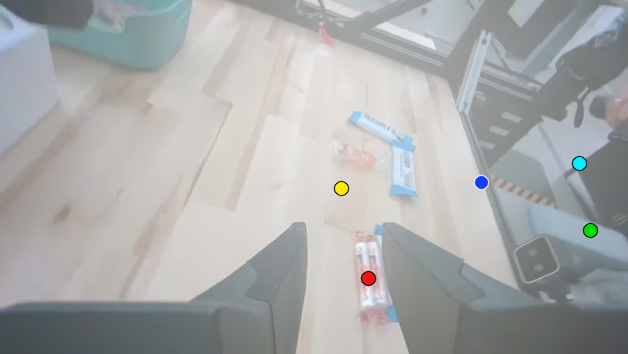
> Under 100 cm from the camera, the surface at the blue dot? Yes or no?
Yes.
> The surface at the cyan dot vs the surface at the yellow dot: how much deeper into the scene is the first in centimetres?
Looks like 199.7 cm.
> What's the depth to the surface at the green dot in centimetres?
Close to 35.5 cm.
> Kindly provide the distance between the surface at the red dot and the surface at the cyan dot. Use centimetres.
roughly 283.5 cm
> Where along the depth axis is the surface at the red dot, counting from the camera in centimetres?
Roughly 28.8 cm from the viewpoint.
